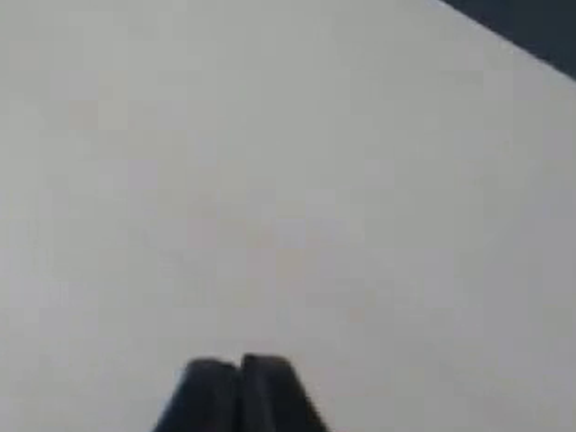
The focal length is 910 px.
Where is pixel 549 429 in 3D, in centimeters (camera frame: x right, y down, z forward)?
(9.7, 8.0, 35.3)

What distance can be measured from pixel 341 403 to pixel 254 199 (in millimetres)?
94

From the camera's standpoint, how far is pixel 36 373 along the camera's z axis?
34.0 cm

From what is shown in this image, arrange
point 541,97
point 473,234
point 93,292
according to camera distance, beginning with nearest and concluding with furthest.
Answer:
point 93,292
point 473,234
point 541,97

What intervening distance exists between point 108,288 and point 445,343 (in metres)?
0.14

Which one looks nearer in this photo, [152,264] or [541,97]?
[152,264]

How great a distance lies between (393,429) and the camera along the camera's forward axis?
346 mm

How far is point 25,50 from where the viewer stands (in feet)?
1.36

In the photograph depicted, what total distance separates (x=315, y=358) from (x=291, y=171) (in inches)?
3.37

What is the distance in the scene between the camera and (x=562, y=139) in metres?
0.42

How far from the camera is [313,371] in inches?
13.91

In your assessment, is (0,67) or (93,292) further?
(0,67)

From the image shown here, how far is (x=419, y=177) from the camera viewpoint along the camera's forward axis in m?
0.40

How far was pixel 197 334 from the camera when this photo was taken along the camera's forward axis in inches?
13.98

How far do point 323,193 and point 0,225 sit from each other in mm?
135

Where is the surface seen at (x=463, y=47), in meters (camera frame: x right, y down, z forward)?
(0.085, -0.082, 0.444)

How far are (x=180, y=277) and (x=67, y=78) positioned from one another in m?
0.11

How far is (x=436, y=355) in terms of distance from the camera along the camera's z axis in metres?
0.36

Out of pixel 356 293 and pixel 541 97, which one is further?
pixel 541 97

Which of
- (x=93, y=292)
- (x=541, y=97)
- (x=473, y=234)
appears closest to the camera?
(x=93, y=292)

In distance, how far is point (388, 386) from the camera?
354mm

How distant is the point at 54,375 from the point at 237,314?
7.4 centimetres

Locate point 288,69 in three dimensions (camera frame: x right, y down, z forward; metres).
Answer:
(0.000, -0.069, 0.426)
